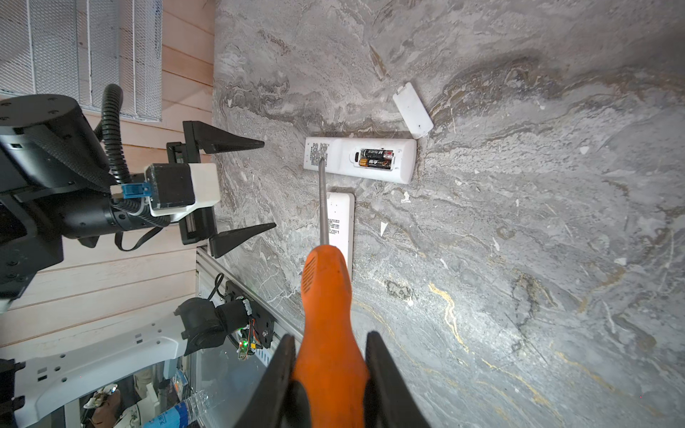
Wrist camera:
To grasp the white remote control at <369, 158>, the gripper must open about 4.8 centimetres.
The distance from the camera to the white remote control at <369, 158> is 31.0 centimetres.
